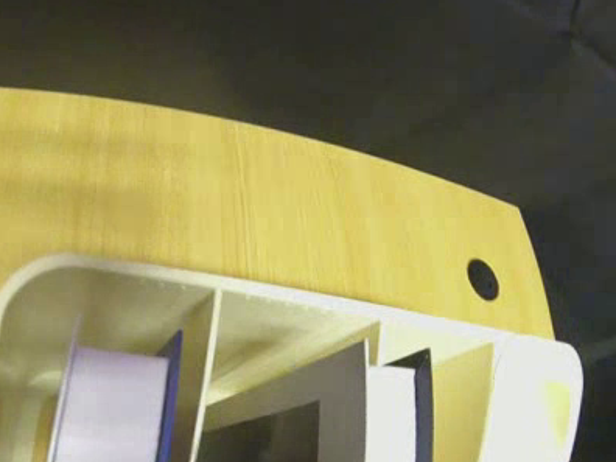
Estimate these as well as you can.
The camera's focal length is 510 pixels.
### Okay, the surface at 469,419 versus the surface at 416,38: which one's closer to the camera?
the surface at 469,419

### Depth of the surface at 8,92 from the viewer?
40.4 cm

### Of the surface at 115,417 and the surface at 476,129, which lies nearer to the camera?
the surface at 115,417

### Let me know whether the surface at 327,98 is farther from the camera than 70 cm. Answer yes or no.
no

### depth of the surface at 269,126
51.1 cm

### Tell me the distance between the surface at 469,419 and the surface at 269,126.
36.4 cm

